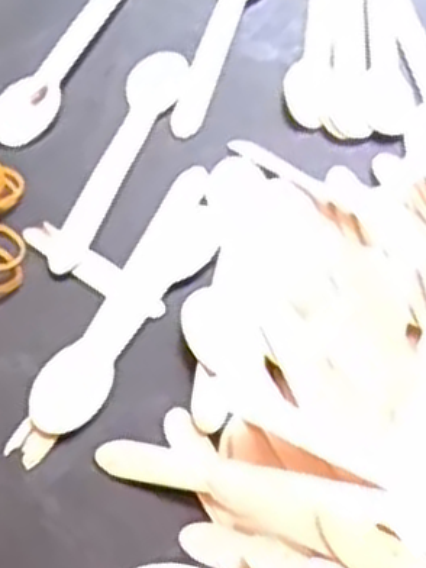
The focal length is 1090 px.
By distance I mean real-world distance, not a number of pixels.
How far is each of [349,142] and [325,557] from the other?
0.23m

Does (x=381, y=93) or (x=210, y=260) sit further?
(x=381, y=93)

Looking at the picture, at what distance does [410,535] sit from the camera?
15.23 inches

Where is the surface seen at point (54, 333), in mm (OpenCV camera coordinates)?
(-67, 21, 453)

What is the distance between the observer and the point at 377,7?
60.4 cm

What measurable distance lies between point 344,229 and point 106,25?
0.600 feet

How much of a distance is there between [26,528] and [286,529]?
0.10 m

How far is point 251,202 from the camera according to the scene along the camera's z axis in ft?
1.66

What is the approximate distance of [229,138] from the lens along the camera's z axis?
1.757ft

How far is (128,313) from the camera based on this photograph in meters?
0.46

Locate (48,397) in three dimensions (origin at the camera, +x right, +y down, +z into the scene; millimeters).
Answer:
(-66, 46, 430)

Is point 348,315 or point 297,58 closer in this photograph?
point 348,315

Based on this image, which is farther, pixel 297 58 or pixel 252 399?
pixel 297 58

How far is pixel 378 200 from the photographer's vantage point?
0.49 m

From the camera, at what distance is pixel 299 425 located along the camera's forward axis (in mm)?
421

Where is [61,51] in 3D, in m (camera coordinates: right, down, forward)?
(-0.077, -0.118, 0.564)

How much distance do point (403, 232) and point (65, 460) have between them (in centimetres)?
17.6

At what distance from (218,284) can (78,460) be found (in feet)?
0.34

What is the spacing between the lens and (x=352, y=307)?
0.46 m

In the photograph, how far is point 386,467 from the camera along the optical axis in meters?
0.41

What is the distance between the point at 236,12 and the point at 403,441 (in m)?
0.28

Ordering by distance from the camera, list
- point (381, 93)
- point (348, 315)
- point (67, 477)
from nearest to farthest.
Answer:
point (67, 477) < point (348, 315) < point (381, 93)

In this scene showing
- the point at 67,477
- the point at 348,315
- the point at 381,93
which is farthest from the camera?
the point at 381,93
